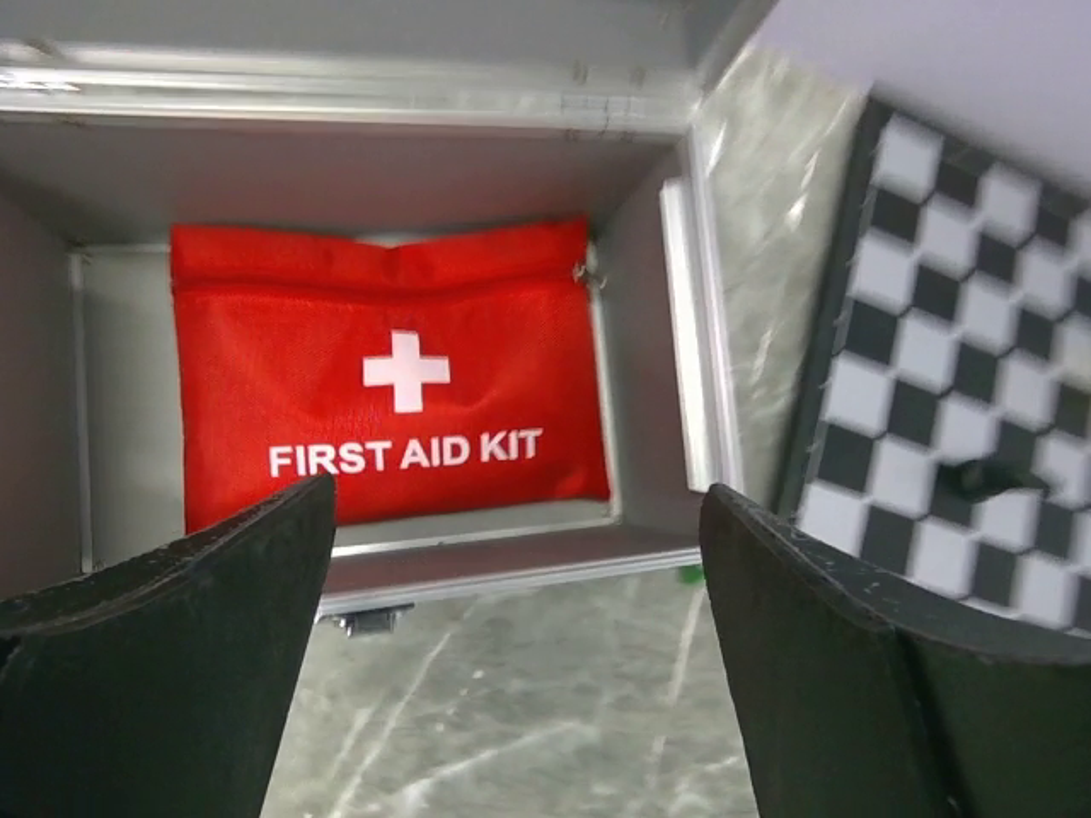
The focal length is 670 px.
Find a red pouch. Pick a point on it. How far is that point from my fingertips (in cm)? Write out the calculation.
Where the fingertips would meet: at (516, 492), depth ≈ 14.9 cm
Red pouch: at (421, 370), depth ≈ 28.8 cm
Ahead = object depth - fingertip depth = 28.8 - 14.9 = 13.9 cm
Right of the fingertips ≈ -4.6 cm
Down from the fingertips ≈ -3.6 cm
Total distance = √(ahead² + right² + down²) = √(13.9² + (-4.6)² + (-3.6)²) = 15.1 cm
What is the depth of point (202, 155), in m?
0.23
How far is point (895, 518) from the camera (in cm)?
35.5
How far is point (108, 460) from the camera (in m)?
0.29
